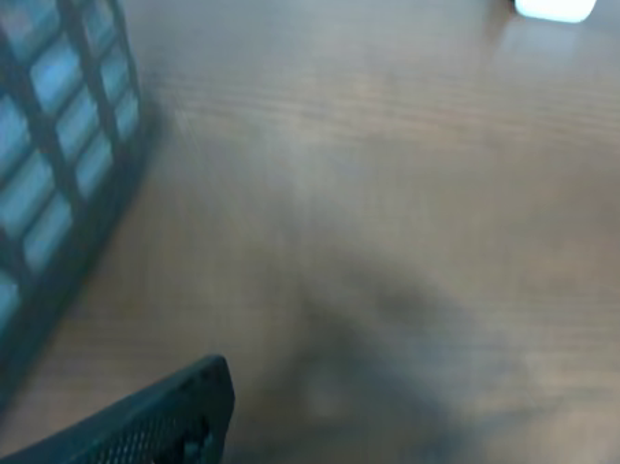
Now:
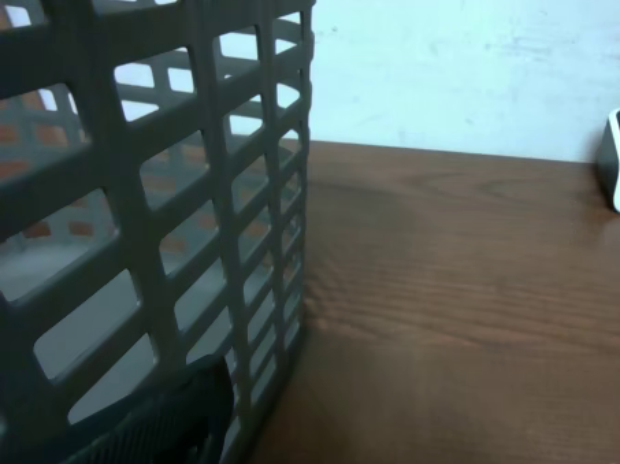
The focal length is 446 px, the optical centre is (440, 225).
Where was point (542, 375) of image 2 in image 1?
[427, 163]
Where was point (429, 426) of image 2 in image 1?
[307, 210]
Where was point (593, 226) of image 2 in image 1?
[491, 27]
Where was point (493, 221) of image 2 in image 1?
[384, 13]
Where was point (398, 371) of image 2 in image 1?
[273, 160]
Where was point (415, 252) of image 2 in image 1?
[292, 42]
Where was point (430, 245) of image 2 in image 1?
[310, 35]
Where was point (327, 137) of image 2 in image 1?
out of view
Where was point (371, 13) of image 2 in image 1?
out of view
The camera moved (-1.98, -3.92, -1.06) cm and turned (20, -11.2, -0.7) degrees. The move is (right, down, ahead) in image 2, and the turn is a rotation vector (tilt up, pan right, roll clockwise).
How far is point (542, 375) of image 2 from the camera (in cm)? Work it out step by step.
In image 1: (427, 163)
Lens distortion: small
With the camera's turn undone = (427, 163) rotated by (-20, 11.2, 0.7) degrees = (516, 322)
Parallax in y = 322 − 375 = -53 px
Pixels from centre = 322 − 225 = 97 px
Depth = (focal length × move down − pixels from centre × move ahead) / parallax = (446 × (-3.92) − 97 × (-1.06)) / (-53) = (-1748.32 − (-102.82)) / (-53) = -1645.5 / (-53) = 31.0 cm
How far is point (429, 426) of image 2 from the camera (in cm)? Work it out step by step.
In image 1: (307, 210)
Lens distortion: small
With the camera's turn undone = (307, 210) rotated by (-20, 11.2, 0.7) degrees = (394, 367)
Parallax in y = 367 − 426 = -59 px
Pixels from centre = 367 − 225 = 142 px
Depth = (focal length × move down − pixels from centre × move ahead) / parallax = (446 × (-3.92) − 142 × (-1.06)) / (-59) = (-1748.32 − (-150.52)) / (-59) = -1597.8 / (-59) = 27.1 cm
